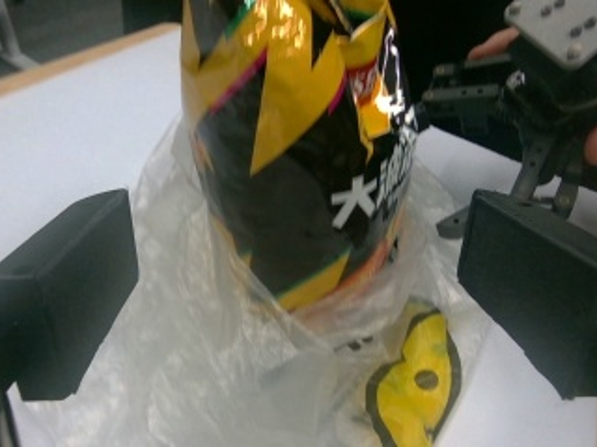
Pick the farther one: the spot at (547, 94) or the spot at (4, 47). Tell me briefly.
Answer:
The spot at (4, 47).
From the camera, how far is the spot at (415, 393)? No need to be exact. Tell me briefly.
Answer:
Depth: 21 cm.
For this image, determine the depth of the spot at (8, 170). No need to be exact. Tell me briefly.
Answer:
About 29 cm from the camera.
